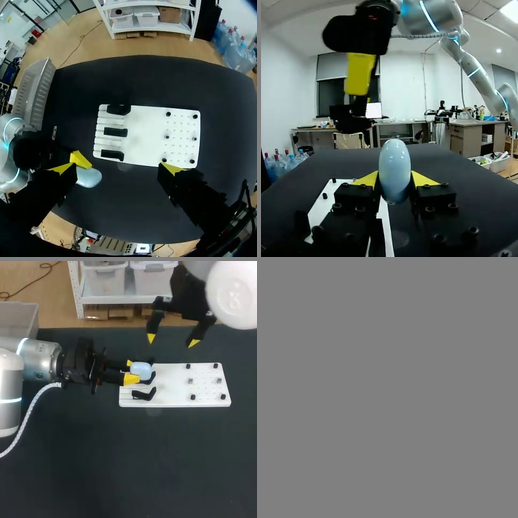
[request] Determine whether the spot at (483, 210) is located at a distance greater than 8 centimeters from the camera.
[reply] yep
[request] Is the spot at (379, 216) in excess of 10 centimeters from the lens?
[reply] yep
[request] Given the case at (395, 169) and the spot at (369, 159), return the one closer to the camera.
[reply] the case at (395, 169)
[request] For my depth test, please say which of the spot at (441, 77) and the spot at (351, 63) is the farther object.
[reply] the spot at (441, 77)
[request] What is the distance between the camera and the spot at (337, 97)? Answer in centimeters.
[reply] around 300.2 centimeters
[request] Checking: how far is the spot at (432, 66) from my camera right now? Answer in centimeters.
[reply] around 292.0 centimeters
